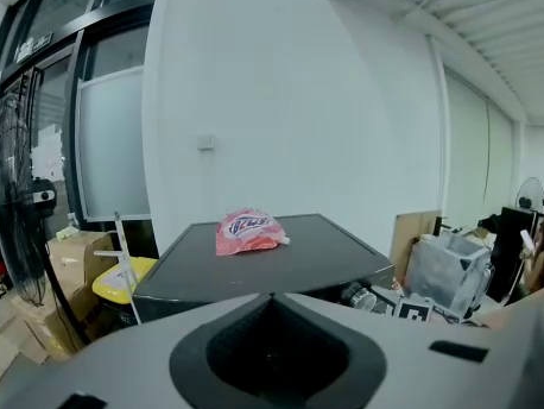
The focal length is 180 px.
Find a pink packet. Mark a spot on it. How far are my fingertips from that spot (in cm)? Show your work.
Where the fingertips would meet: at (283, 291), depth ≈ 11.0 cm
Pink packet: at (245, 230), depth ≈ 55.6 cm
Ahead = object depth - fingertip depth = 55.6 - 11.0 = 44.6 cm
Right of the fingertips ≈ -9.0 cm
Down from the fingertips ≈ 1.3 cm
Distance = sqrt(ahead^2 + right^2 + down^2) = sqrt(44.6^2 + (-9.0)^2 + 1.3^2) = 45.5 cm
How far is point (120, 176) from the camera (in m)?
1.17
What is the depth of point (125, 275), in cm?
57.8
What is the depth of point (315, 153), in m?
1.05
